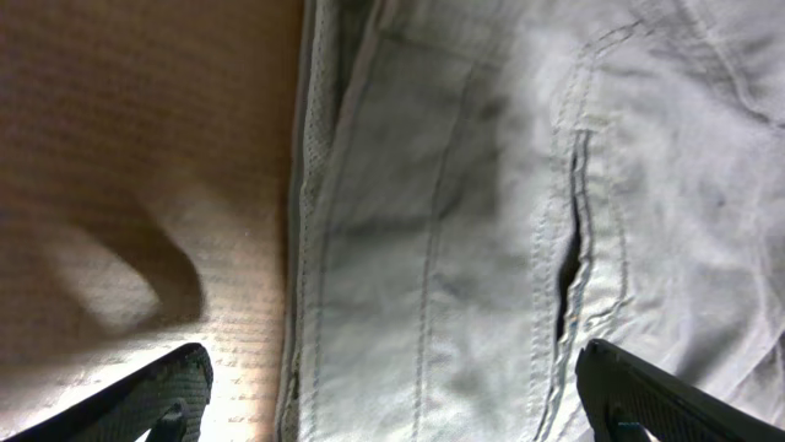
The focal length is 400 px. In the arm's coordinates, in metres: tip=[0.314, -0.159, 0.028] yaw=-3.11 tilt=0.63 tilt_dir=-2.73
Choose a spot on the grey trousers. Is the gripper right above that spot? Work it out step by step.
Grey trousers: at (478, 139)
Where the gripper would land: (328, 307)
Error right in the picture ≈ 0.058 m
Error up in the picture ≈ 0.050 m
Picture right, in the arm's axes = (cos(yaw), sin(yaw)) = (cos(-3.11), sin(-3.11)) = (-1.000, -0.032)
Picture up, in the arm's axes = (-sin(yaw), cos(yaw)) = (0.032, -1.000)
Move = error right · picture right + error up · picture up = 0.058 · (-1.000, -0.032) + 0.050 · (0.032, -1.000) = (-0.056, -0.052) m
Goal = tip + move = (0.314, -0.159) + (-0.056, -0.052) = (0.258, -0.211) m
Distance to move = √((-0.056)² + (-0.052)²) = 0.076 m
Lined up (within 0.02 m)? 0.076 ≥ 0.02, so no
